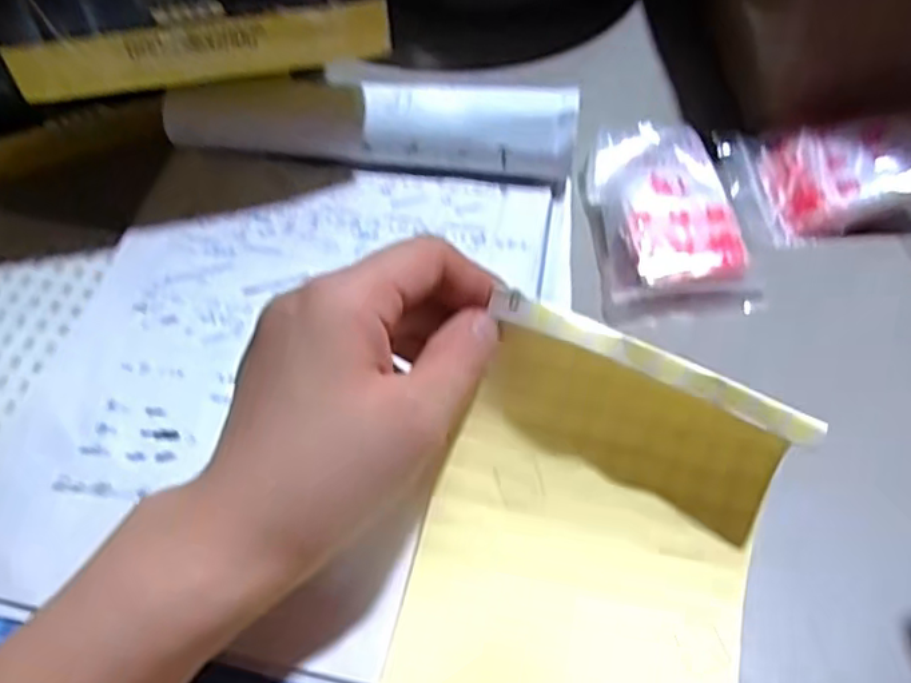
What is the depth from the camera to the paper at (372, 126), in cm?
40.3
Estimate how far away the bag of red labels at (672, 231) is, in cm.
38.9
